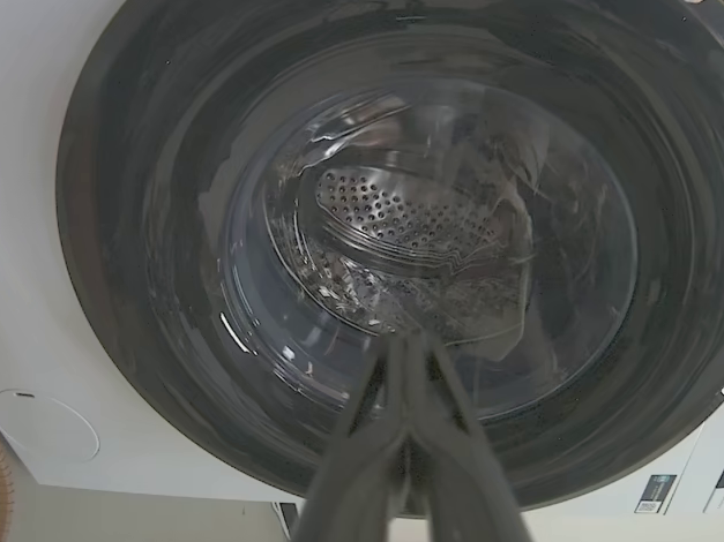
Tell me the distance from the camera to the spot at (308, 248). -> It's 0.466 metres away.
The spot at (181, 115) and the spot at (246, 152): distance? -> I'd say 0.047 metres.
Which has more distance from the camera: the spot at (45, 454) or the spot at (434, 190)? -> I think the spot at (45, 454).
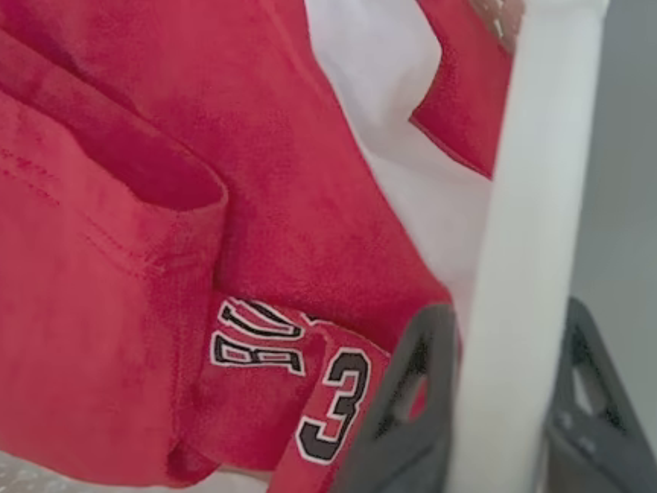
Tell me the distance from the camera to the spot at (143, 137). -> It's 0.176 metres away.
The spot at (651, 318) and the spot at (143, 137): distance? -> I'd say 0.147 metres.
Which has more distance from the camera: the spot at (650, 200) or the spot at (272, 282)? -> I think the spot at (650, 200).
